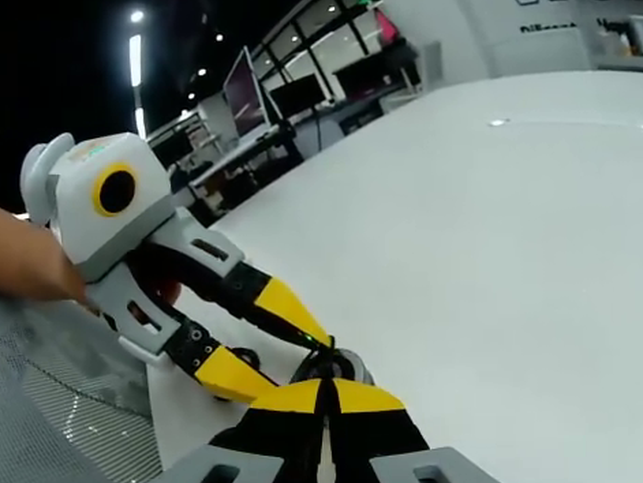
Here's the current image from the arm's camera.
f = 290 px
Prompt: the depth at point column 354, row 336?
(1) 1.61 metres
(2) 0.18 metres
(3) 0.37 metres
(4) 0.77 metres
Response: (2)

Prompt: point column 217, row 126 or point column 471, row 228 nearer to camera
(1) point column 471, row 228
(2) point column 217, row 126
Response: (1)

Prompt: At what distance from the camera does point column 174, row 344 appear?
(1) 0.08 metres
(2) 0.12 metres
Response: (2)

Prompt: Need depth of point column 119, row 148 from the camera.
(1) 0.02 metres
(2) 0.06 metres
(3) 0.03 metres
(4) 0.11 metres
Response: (4)

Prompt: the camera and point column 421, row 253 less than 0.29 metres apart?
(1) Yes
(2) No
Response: (1)

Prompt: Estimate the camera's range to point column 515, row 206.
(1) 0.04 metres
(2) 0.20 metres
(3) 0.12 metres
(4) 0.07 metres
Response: (2)

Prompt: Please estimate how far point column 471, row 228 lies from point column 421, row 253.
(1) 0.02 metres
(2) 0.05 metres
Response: (2)

